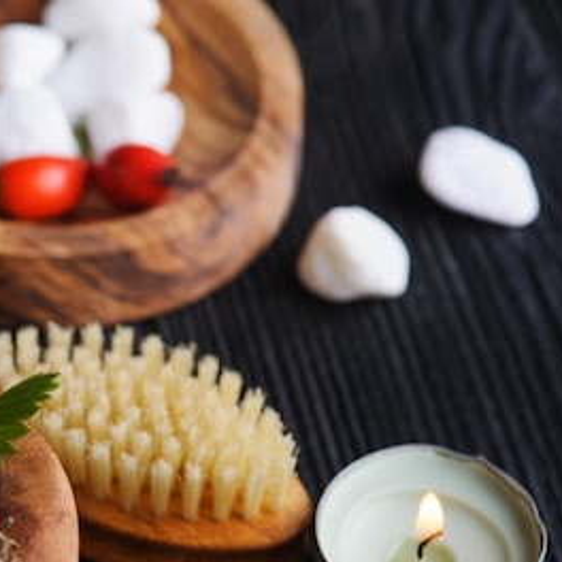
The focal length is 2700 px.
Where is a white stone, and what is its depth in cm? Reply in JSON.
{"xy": [111, 69], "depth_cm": 55.5}
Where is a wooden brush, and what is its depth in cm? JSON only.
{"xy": [164, 456], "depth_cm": 46.4}
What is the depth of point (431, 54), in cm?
58.3
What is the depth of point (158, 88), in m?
0.559
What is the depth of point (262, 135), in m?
0.528
